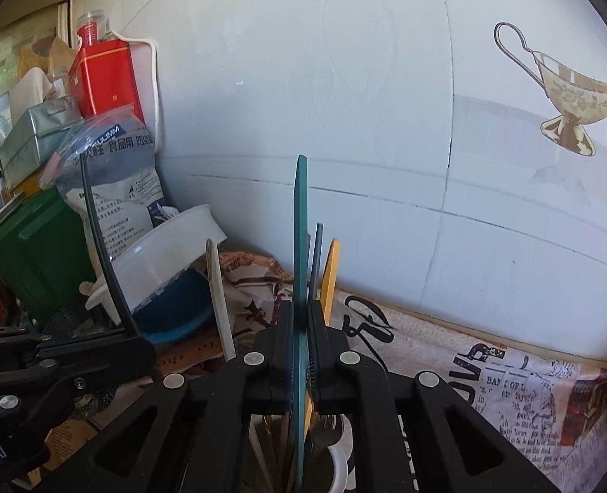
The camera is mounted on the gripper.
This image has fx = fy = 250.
Is point 312,313 at a shallower depth than the flat teal handle? Yes or no? yes
What's the depth of point 370,306 in this frame? Use millimetres. 245 mm
So how far is point 297,235 from point 251,46? Use millimetres. 191 mm
